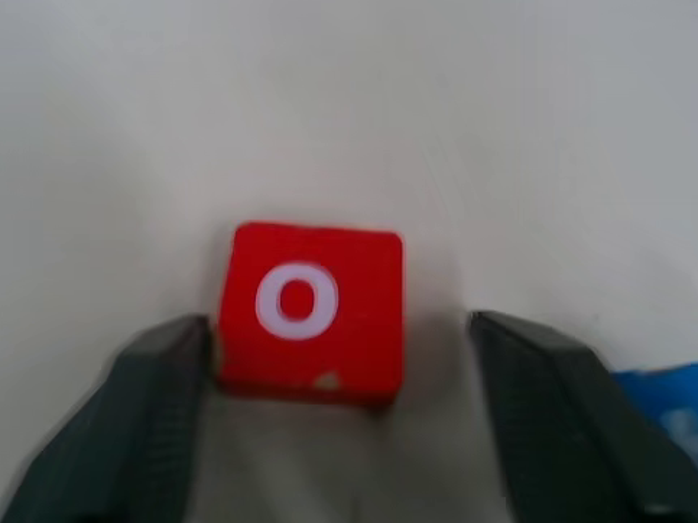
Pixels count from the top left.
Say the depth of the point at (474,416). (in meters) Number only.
0.10
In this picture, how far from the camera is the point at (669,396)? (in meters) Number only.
0.09
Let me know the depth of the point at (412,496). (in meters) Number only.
0.09
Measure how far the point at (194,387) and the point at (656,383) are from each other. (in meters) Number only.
0.07
